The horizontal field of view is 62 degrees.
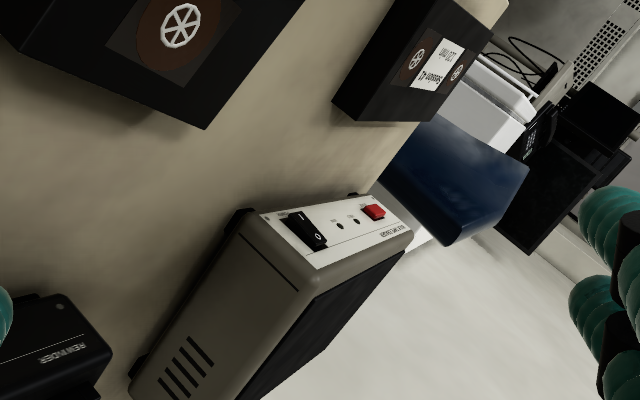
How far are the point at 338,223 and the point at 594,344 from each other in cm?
35.3

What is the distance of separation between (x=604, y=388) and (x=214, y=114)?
0.188 m

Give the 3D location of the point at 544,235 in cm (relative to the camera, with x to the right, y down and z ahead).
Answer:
(96.6, 15.3, 231.1)

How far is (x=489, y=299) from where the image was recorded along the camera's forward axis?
185.9cm

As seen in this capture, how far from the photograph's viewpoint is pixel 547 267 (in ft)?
9.750

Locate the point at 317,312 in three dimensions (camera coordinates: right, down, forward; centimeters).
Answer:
(-0.2, 8.7, 41.7)

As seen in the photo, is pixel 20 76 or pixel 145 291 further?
pixel 145 291

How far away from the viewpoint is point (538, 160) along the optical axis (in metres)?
2.331

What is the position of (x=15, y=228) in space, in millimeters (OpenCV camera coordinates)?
(-132, 12, 233)

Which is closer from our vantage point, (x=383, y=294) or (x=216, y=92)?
(x=216, y=92)

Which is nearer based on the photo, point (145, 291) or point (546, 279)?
point (145, 291)

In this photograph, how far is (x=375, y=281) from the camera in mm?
563

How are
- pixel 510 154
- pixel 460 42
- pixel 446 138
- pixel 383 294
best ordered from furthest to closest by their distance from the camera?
pixel 510 154, pixel 383 294, pixel 446 138, pixel 460 42

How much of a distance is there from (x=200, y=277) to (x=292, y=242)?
0.097 meters

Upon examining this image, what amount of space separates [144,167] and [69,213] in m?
0.042

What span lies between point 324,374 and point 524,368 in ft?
2.750

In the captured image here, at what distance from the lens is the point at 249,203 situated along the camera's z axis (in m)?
0.407

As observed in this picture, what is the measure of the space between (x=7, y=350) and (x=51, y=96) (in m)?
0.112

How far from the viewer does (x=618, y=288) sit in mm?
100

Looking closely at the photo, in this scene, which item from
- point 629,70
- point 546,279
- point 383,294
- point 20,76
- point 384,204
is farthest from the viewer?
point 629,70

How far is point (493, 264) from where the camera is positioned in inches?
90.53

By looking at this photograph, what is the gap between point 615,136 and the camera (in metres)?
2.395

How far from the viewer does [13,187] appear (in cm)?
21.6
